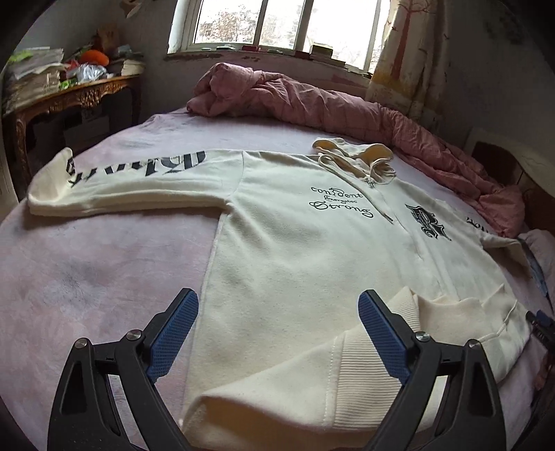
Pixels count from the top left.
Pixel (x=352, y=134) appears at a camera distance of 85.9 centimeters.
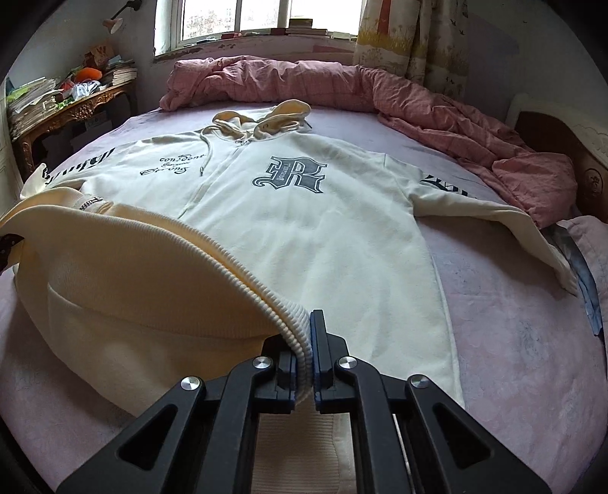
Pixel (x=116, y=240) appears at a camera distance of 9.7 centimeters.
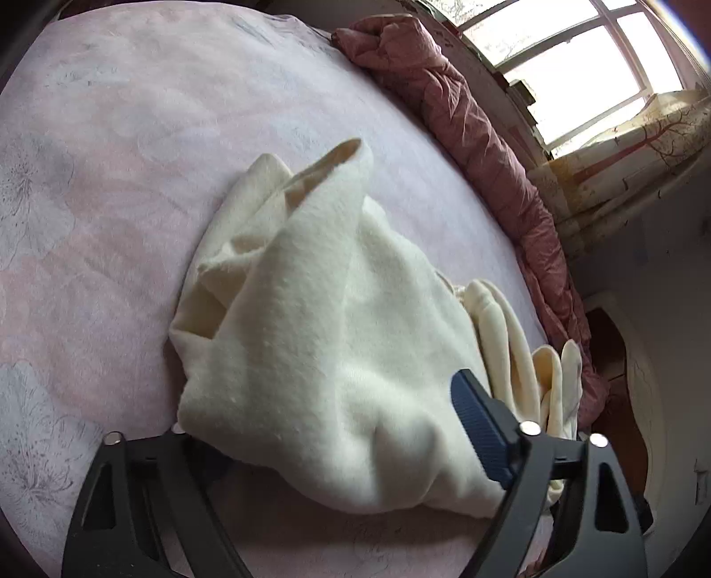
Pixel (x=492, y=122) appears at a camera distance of 87.7 centimeters.
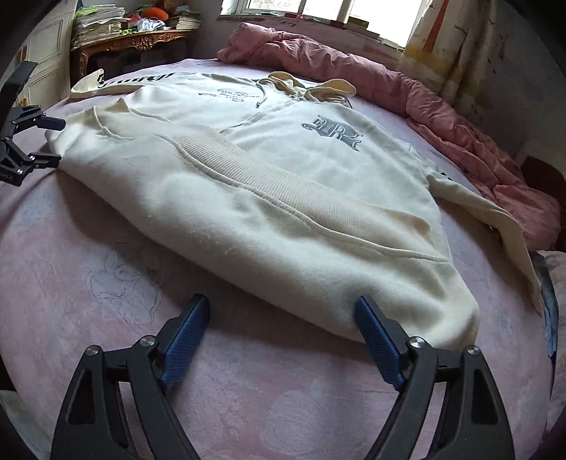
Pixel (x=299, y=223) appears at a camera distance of 14.6 centimeters.
